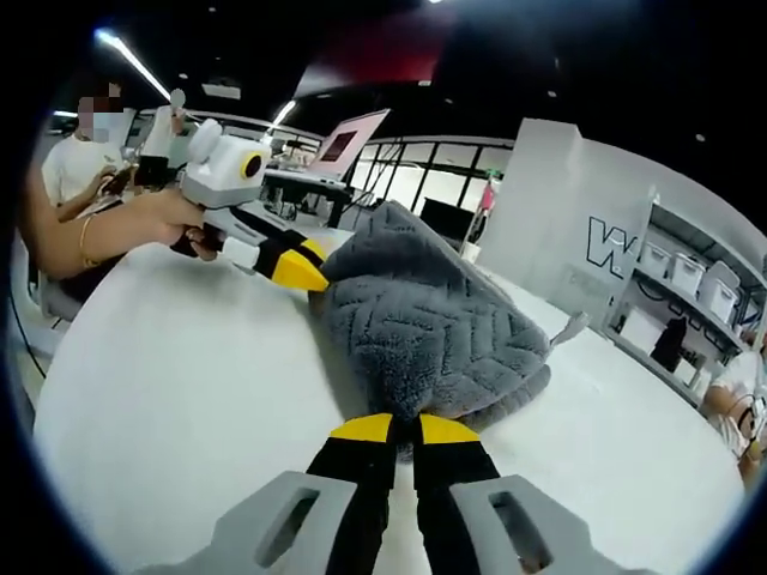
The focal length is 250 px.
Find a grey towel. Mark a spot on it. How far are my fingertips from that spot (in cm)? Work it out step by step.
Where the fingertips would meet: pixel (418, 403), depth ≈ 12.8 cm
Grey towel: pixel (435, 342), depth ≈ 13.1 cm
Ahead = object depth − fingertip depth = 13.1 − 12.8 = 0.3 cm
Right of the fingertips ≈ 0.9 cm
Down from the fingertips ≈ -3.3 cm
Straight-line distance = √(ahead² + right² + down²) = √(0.3² + 0.9² + (-3.3)²) = 3.4 cm
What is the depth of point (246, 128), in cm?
413.1
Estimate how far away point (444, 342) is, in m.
0.131
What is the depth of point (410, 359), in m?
0.131
